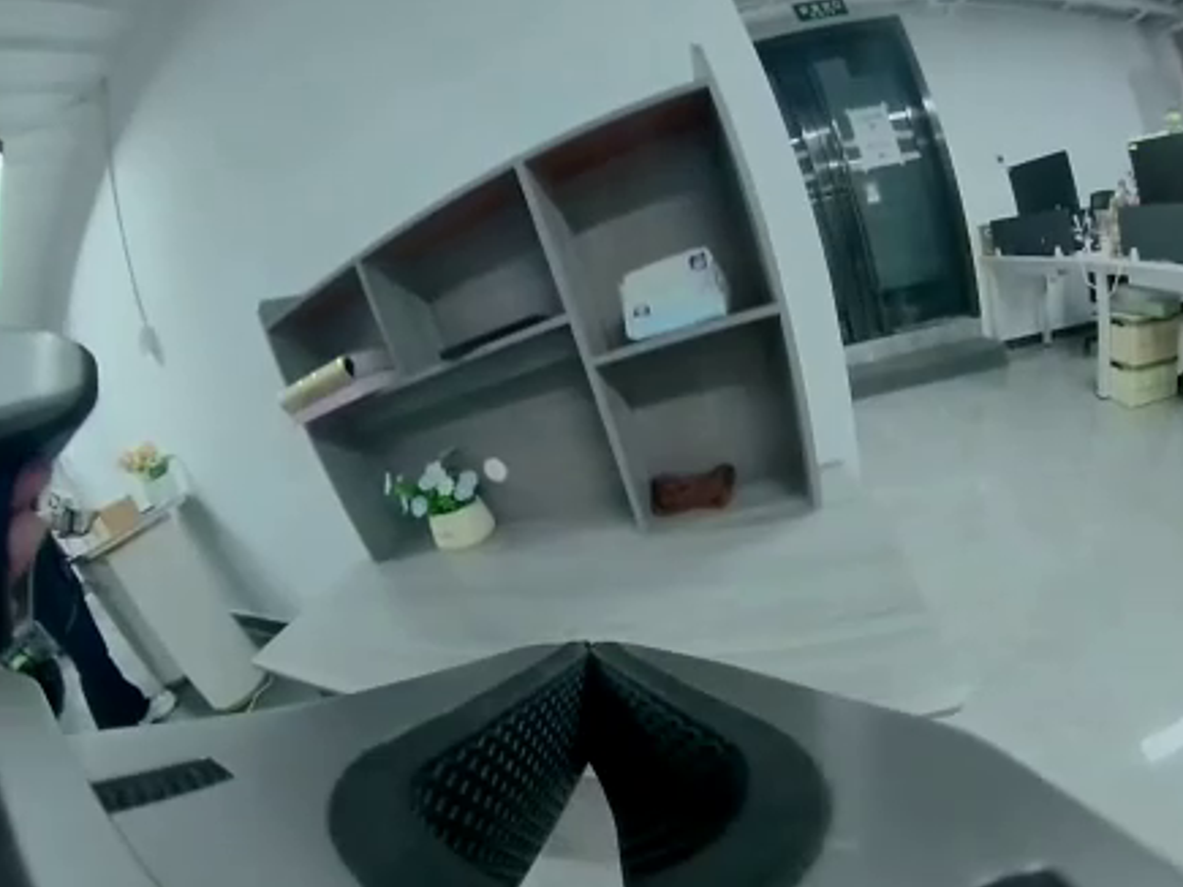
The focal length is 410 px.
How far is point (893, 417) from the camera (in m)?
2.101
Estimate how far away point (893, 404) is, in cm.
225.6
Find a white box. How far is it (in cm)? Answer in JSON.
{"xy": [673, 297], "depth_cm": 49.2}
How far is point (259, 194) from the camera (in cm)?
68.0
